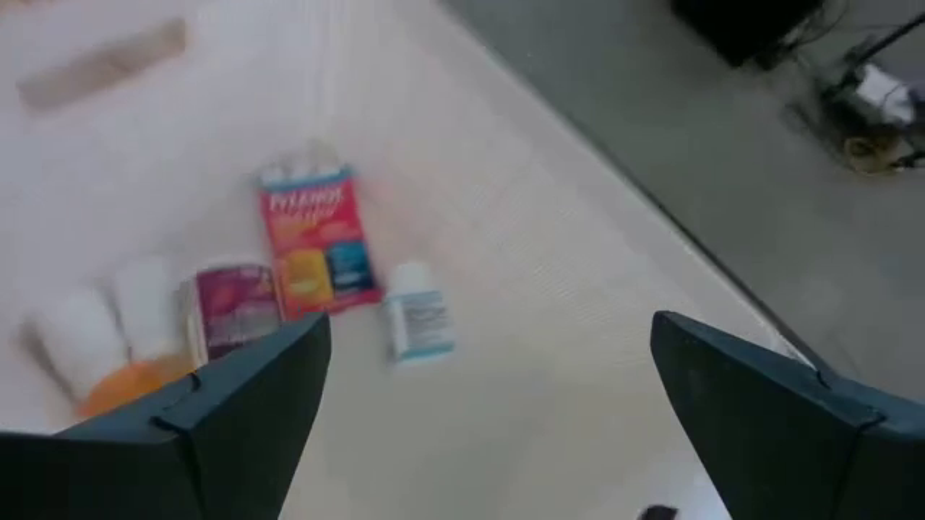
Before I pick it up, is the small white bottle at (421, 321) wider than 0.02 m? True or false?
True
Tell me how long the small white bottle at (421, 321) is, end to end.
Around 0.082 m
